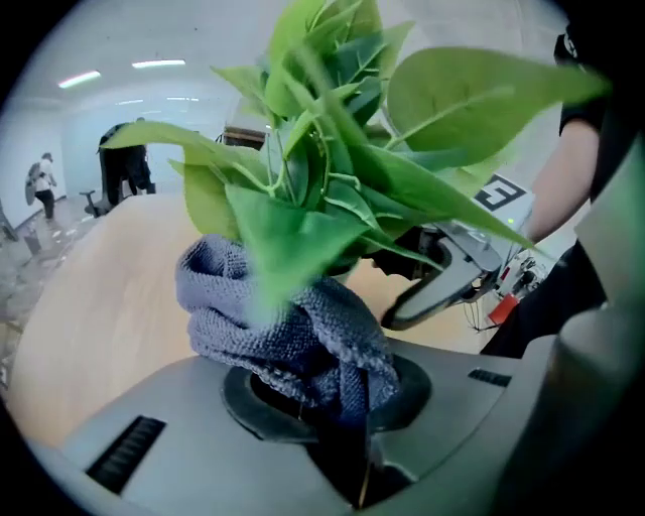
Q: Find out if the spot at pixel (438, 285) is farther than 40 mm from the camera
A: yes
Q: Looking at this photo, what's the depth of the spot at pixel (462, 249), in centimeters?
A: Its depth is about 11.3 cm.
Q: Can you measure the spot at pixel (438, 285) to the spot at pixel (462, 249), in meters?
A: I get 0.051 m.
